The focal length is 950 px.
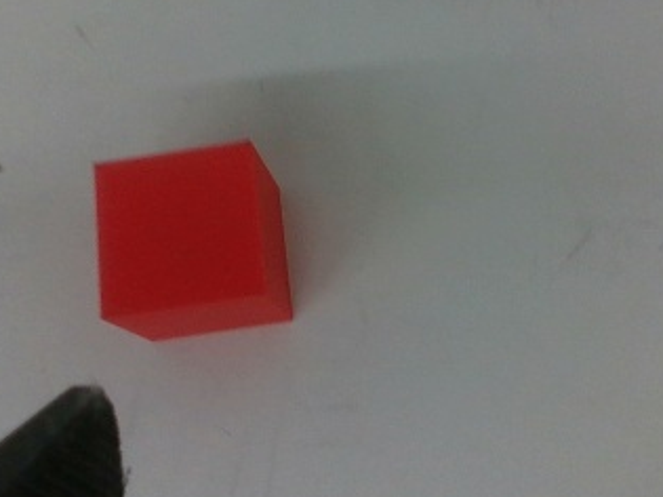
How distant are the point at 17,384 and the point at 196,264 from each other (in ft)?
0.308

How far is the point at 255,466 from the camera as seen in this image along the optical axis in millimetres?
312

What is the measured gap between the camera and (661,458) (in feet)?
0.982

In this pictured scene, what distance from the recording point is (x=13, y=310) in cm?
33.4

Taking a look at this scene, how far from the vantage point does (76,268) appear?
33.6 cm

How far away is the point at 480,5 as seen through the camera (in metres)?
0.346

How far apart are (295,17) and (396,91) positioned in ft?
0.160

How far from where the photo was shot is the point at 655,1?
0.339 meters

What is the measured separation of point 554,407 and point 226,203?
0.124 meters

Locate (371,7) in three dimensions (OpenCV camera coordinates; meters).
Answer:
(0.015, -0.090, 0.350)

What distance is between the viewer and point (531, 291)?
317 mm

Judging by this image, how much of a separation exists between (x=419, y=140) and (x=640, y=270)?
0.285 ft

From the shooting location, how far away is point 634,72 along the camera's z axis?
0.332 meters

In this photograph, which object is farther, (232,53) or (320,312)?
(232,53)

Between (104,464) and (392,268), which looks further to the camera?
(392,268)

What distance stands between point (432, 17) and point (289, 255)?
0.338 feet

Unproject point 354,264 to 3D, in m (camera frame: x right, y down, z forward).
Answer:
(0.008, 0.005, 0.325)

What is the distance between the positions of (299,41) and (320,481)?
15.7 cm

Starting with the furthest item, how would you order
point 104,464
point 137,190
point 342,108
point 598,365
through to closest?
point 342,108 > point 598,365 > point 137,190 > point 104,464

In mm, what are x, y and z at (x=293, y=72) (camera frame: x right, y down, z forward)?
(-14, -65, 346)

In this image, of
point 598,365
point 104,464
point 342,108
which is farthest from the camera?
point 342,108

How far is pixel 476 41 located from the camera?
13.47 inches

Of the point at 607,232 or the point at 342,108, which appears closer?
the point at 607,232
